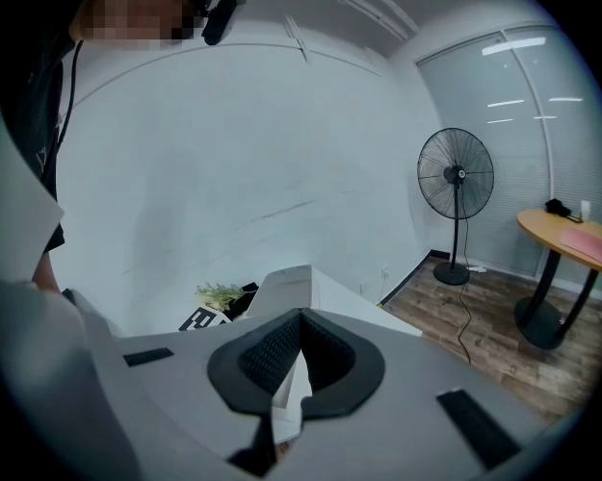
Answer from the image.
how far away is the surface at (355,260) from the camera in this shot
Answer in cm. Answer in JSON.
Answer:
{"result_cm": 95.5}
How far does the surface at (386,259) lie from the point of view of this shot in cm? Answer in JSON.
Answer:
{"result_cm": 112.7}
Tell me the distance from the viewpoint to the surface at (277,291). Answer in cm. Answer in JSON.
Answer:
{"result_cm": 46.9}
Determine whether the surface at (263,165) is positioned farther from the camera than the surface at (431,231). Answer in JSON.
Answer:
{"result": false}
